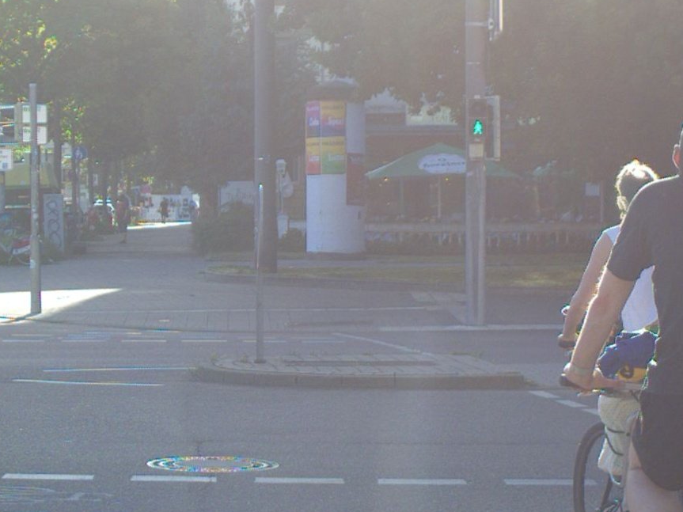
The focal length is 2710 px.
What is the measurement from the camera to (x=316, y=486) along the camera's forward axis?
14.9 metres

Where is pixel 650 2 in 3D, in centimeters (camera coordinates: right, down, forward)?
(469, -382, 4144)

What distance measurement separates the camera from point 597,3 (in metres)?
41.0

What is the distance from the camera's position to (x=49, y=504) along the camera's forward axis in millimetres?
13792

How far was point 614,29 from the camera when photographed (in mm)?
41892

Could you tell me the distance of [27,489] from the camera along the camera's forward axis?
47.4 feet

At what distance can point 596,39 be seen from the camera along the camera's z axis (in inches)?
1646

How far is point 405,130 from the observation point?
256 ft

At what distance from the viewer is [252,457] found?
53.7 feet

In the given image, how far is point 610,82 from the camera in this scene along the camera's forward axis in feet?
145
